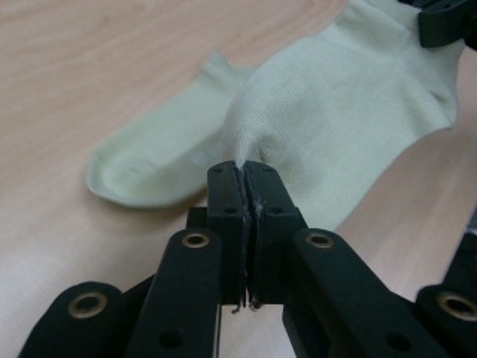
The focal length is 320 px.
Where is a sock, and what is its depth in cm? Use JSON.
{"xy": [340, 96], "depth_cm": 15.0}
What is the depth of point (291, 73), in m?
0.132
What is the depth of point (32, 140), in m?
0.222
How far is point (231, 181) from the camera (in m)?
0.093
